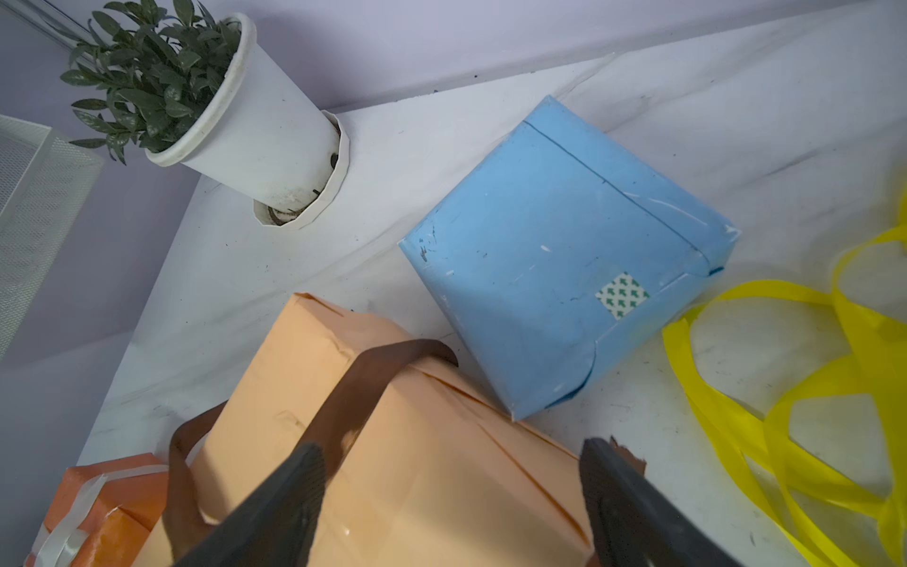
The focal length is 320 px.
measured distance the yellow ribbon at (785, 417) to the light blue box at (564, 255) (centimetres) = 14.2
the light blue box width across (centimetres) = 13.2
measured depth of the yellow ribbon (centimetres) = 16.9
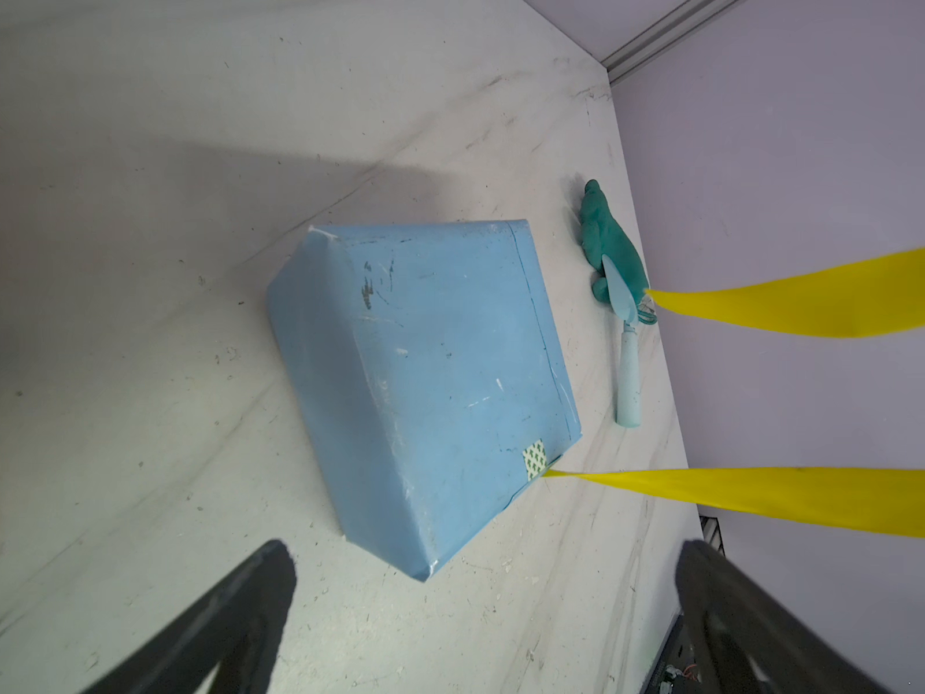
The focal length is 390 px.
measured distance the pale trowel at (627, 373) to the light blue gift box at (425, 385) (centimetres) = 34.2
the light blue gift box width across (centimetres) = 14.5
measured depth of the teal glove (centimetres) = 49.8
